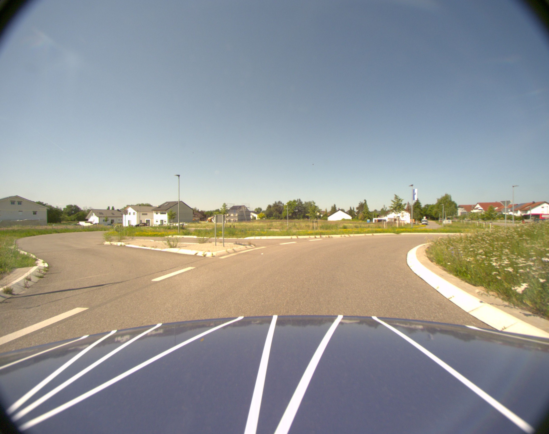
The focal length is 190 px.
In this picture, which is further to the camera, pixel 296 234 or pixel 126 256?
pixel 296 234

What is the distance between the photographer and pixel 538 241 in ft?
17.9

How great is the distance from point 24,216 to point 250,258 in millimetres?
87425

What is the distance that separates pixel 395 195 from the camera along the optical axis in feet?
80.1

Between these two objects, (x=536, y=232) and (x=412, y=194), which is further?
(x=412, y=194)

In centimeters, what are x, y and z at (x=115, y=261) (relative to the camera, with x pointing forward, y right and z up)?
(819, -682, -180)

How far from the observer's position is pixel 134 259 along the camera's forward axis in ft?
28.2

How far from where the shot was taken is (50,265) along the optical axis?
7685 millimetres

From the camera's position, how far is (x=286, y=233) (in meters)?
18.0

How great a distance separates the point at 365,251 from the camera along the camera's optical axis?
9.98 metres

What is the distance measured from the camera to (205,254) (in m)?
8.75

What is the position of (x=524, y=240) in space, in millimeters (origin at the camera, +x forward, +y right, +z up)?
(5984, 7716, -660)

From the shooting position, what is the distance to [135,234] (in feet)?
74.6

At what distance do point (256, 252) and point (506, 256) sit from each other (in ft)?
29.0

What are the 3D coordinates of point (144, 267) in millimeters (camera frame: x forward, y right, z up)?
(6963, -4752, -1755)

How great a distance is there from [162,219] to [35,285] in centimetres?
6931

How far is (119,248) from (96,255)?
2.80 m

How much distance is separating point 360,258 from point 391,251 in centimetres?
324

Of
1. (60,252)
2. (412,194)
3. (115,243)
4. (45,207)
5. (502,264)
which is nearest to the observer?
(502,264)

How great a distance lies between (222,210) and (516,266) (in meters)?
30.6

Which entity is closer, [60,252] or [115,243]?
[60,252]

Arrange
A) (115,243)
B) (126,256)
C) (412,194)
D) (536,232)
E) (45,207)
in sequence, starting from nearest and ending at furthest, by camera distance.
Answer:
1. (536,232)
2. (126,256)
3. (115,243)
4. (412,194)
5. (45,207)

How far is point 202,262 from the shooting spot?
25.5 ft
